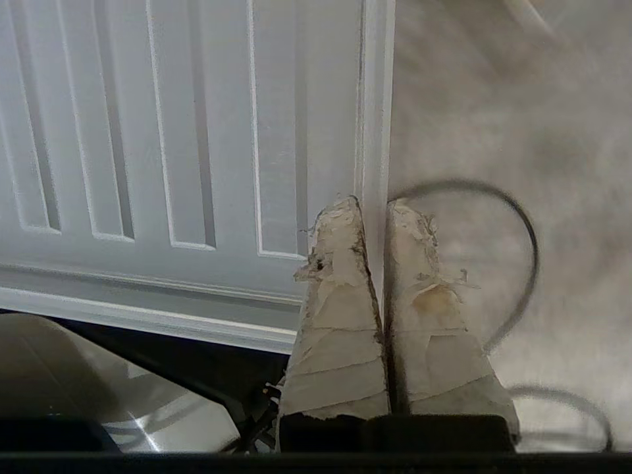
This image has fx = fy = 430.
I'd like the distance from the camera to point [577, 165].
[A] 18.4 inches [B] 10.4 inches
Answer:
[A]
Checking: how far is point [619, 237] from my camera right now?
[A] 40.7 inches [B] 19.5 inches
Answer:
[B]
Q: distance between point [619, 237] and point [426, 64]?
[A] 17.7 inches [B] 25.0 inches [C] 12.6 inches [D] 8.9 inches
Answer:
[C]
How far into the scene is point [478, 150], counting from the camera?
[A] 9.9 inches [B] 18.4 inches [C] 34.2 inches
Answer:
[B]
